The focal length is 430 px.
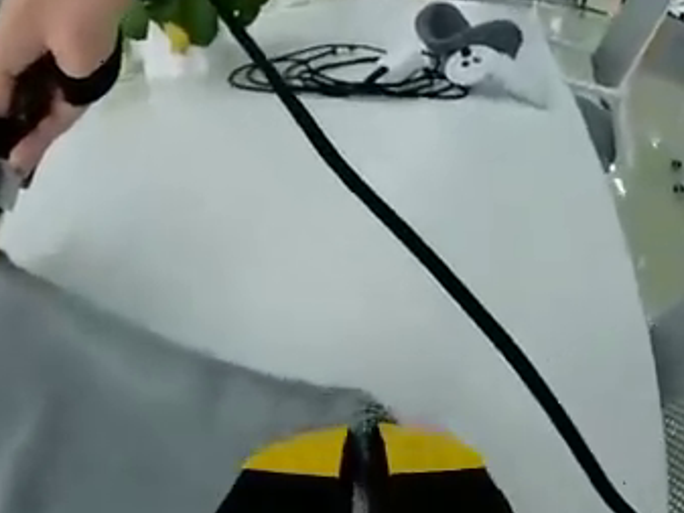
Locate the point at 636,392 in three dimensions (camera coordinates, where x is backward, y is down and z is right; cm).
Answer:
(-16.9, 7.0, 14.3)

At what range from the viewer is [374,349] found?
0.202m

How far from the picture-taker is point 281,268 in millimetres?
249

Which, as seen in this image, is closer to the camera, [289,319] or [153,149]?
[289,319]

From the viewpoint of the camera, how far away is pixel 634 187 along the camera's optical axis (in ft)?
6.152

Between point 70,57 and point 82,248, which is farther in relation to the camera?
point 82,248

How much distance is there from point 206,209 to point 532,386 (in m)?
0.239

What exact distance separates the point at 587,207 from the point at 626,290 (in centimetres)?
9.2

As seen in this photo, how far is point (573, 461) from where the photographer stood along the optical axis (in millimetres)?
148

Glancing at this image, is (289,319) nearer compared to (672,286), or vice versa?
(289,319)

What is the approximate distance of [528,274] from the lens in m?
0.238

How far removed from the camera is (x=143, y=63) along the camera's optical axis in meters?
0.579

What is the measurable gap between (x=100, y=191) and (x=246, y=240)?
0.164 m

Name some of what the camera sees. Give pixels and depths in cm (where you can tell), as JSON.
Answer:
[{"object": "coiled cable", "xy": [348, 69]}, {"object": "grey towel", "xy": [51, 438]}, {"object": "black cable", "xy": [447, 286]}, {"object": "white table", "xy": [275, 226], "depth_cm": 28.0}]

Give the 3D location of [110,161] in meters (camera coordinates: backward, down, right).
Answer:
(-0.370, -0.089, -0.228)

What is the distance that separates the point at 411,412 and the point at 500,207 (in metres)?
0.176

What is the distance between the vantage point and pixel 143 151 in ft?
1.247

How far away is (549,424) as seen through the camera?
6.42 inches
